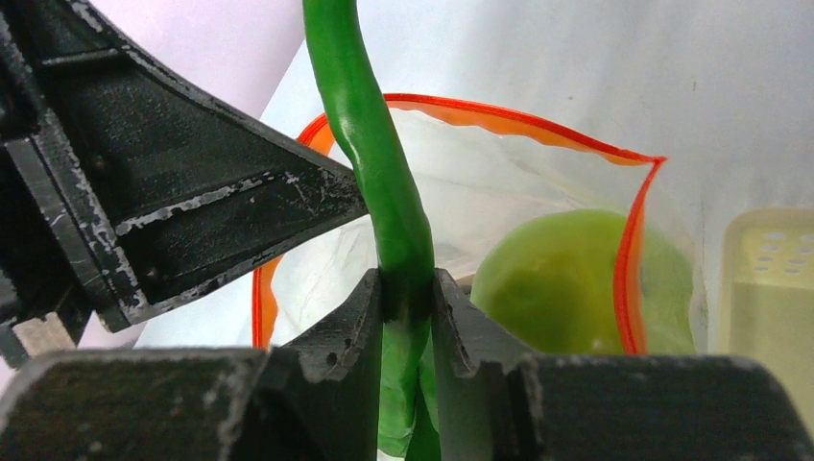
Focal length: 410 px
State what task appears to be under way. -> The gripper seems to be putting an item into an open bag or taking it out.
Does the end effector have to travel left to line up with the green apple located at (576, 279)? Answer yes or no. -> no
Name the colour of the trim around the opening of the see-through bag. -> Bright orange-red
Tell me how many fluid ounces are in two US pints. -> Two US pints contain 32 US fluid ounces.
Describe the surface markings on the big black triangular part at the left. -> It has pale scuffs and worn scratches, mostly along its edges and ridges.
Along the direction of approach, how far does the green apple located at (576, 279) lie ahead of the tips? [mm] -> roughly 10 millimetres
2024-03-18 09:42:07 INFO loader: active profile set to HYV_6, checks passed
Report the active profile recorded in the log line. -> HYV_6
